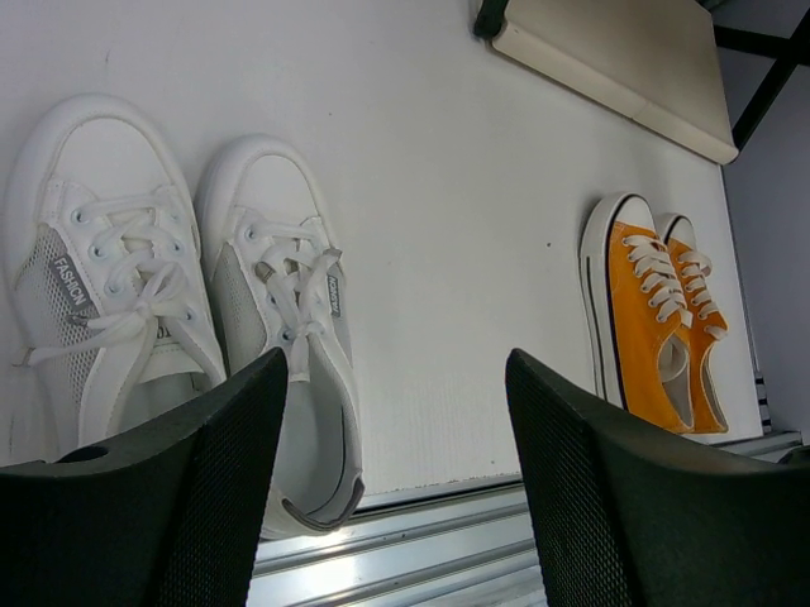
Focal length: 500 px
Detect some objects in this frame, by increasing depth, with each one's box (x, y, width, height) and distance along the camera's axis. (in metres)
1. white sneaker: [4, 95, 221, 362]; 0.221 m
2. white sneaker: [197, 135, 166, 404]; 0.258 m
3. orange sneaker: [580, 193, 112, 239]; 0.464 m
4. orange sneaker: [656, 214, 72, 220]; 0.545 m
5. beige box: [491, 0, 247, 164]; 0.613 m

